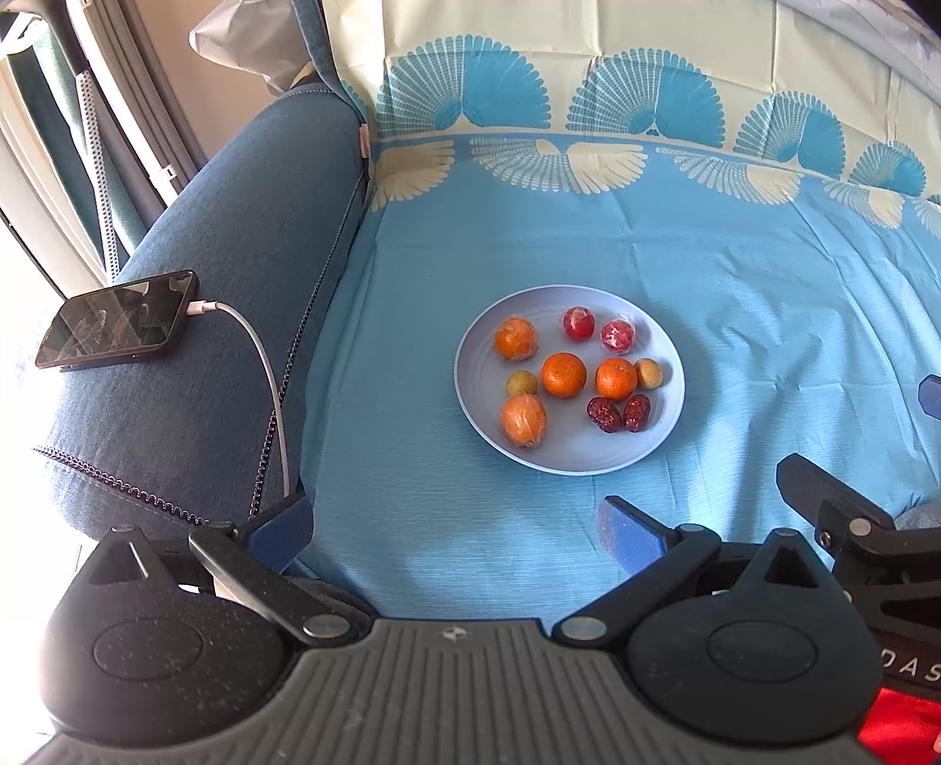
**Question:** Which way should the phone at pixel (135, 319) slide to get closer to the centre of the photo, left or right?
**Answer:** Right.

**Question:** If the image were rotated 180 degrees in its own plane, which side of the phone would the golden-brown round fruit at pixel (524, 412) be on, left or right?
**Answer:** Left.

